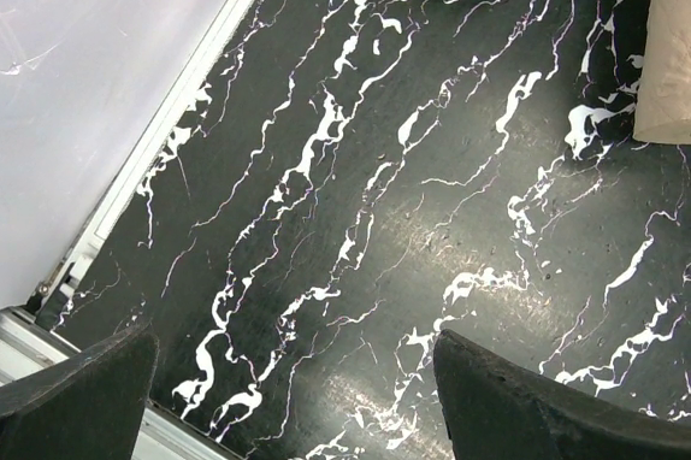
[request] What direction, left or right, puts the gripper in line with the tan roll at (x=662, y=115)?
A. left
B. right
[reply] B. right
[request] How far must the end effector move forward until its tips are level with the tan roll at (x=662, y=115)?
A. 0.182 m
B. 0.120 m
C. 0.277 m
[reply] A. 0.182 m
